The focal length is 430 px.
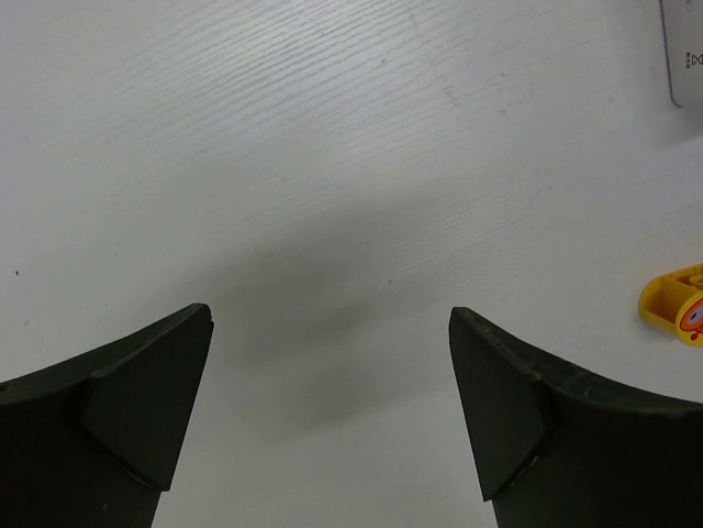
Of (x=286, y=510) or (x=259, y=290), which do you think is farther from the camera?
(x=286, y=510)

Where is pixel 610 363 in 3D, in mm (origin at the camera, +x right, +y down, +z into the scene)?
(185, 66, 296)

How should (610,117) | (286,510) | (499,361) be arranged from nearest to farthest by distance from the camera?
(499,361), (610,117), (286,510)

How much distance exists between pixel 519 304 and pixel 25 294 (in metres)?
0.299

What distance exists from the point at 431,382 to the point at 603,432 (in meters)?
0.234

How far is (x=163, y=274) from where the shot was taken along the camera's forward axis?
0.251m

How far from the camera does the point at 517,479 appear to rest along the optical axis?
3.56 inches

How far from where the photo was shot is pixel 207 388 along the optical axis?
0.899 feet

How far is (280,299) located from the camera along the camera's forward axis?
0.262m

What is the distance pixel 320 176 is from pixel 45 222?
0.155m

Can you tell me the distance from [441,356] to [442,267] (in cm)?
6.1

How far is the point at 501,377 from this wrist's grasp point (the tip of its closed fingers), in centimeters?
6.6

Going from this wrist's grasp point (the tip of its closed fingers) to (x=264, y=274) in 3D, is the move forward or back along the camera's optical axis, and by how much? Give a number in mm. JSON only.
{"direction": "forward", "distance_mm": 107}

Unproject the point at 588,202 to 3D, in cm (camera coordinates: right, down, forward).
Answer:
(15.0, -4.0, 26.2)

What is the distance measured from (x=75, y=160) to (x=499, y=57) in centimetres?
23.7

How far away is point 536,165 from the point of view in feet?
0.829

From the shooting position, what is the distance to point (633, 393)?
2.91 inches

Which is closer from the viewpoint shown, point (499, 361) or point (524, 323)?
point (499, 361)

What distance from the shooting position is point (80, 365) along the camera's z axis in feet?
0.299

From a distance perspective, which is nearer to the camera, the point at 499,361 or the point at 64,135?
the point at 499,361

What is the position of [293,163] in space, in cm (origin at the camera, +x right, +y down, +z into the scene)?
(-2.7, -5.8, 24.0)

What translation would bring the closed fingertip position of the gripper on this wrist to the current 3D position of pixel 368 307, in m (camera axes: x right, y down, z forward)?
(0.021, 0.008, 0.119)

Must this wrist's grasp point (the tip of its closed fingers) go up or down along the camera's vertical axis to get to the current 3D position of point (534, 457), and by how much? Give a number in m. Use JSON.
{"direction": "down", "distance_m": 0.020}

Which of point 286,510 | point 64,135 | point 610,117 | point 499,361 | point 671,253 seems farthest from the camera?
point 286,510

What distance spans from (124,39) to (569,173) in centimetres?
25.6

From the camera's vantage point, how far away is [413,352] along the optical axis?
0.279 meters

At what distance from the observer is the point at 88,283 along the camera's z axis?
249 millimetres
